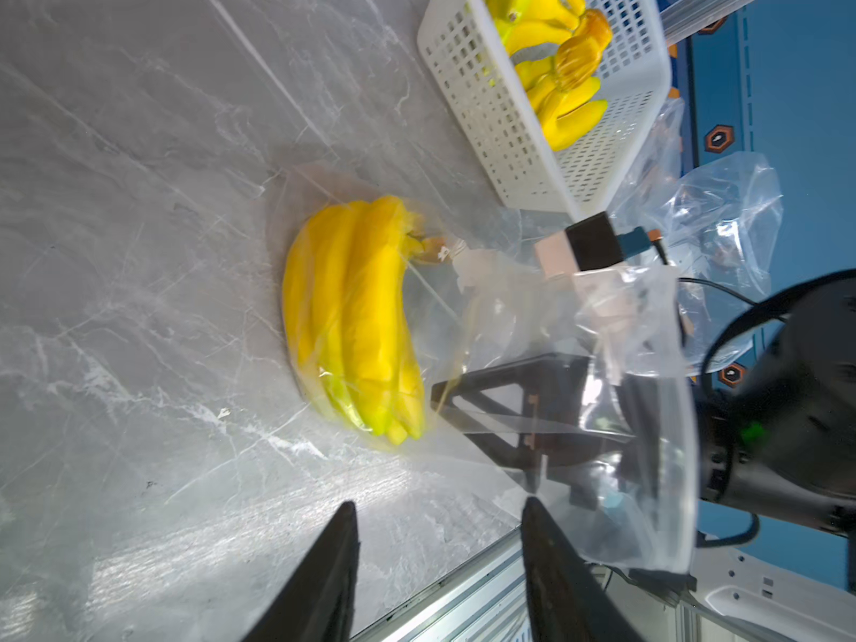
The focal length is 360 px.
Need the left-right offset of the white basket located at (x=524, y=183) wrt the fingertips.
0.084m right.

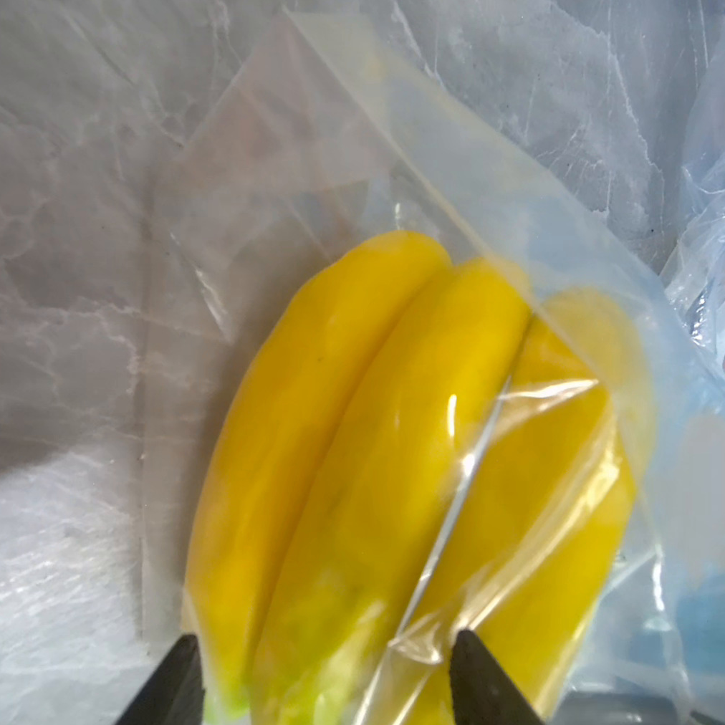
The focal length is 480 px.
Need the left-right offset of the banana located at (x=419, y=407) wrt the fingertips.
0.018m right.

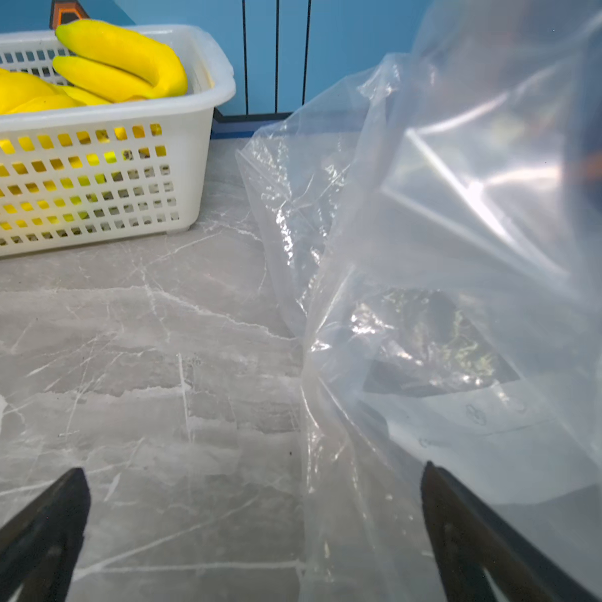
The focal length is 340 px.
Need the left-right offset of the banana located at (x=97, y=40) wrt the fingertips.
0.160m left.

